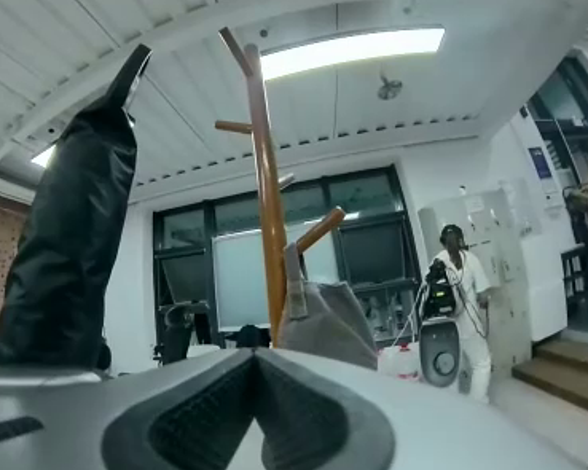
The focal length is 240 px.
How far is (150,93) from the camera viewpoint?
1.485 metres

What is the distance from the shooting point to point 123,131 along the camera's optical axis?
138mm

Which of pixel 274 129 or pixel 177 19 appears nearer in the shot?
pixel 177 19

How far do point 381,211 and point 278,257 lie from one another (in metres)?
2.918

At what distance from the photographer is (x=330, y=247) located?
9.204 ft

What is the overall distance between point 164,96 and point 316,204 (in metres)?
2.092

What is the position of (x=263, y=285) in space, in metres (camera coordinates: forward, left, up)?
(2.812, 0.356, -0.616)

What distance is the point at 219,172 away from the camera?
9.059ft

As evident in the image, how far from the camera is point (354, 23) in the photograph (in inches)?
49.99

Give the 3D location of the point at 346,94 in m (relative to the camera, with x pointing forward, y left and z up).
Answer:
(1.980, -0.501, 1.253)

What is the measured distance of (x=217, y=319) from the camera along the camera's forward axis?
2.733 metres

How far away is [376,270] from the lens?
9.068ft

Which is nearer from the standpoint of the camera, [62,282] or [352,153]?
[62,282]

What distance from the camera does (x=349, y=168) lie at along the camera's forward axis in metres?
2.866

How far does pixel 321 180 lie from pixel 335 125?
31.45 inches

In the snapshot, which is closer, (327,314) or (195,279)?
(327,314)

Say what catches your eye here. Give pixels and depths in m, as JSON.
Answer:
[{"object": "rack", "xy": [270, 211], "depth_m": 0.291}, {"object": "umbrella", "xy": [72, 241], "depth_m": 0.101}]

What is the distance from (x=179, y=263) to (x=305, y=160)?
6.939 ft
